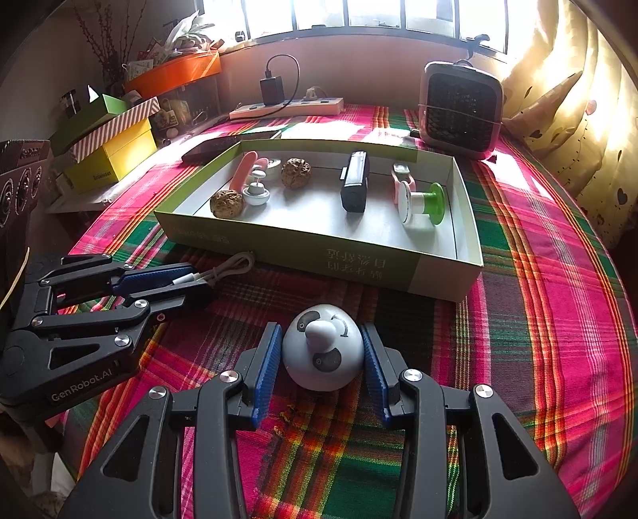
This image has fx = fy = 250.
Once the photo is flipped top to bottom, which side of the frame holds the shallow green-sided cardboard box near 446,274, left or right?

right

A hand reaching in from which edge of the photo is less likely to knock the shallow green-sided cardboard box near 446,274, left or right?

left

